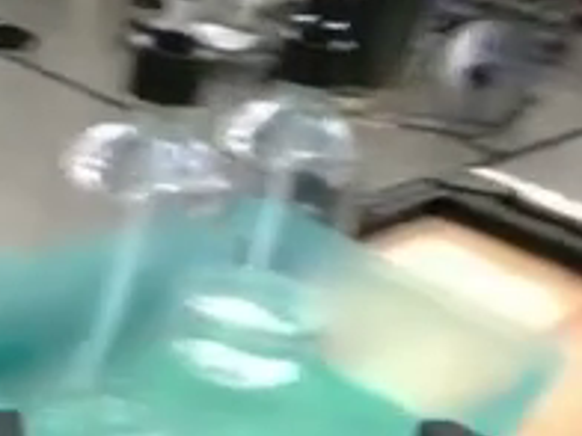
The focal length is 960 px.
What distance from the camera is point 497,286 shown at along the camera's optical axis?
2.359 ft

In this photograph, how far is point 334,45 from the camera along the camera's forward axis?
442 mm

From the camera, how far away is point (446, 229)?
793mm

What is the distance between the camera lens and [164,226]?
419mm

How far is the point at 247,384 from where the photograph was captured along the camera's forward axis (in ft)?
1.643

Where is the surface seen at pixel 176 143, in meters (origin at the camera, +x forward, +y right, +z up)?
(0.386, -0.047, 0.029)

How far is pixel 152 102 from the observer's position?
37.6 cm

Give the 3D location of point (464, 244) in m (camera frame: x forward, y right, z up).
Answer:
(0.776, 0.130, -0.022)

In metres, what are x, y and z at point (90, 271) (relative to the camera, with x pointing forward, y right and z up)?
(0.423, -0.091, -0.024)

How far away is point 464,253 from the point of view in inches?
29.80

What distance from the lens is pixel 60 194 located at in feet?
9.063

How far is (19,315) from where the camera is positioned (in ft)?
1.378
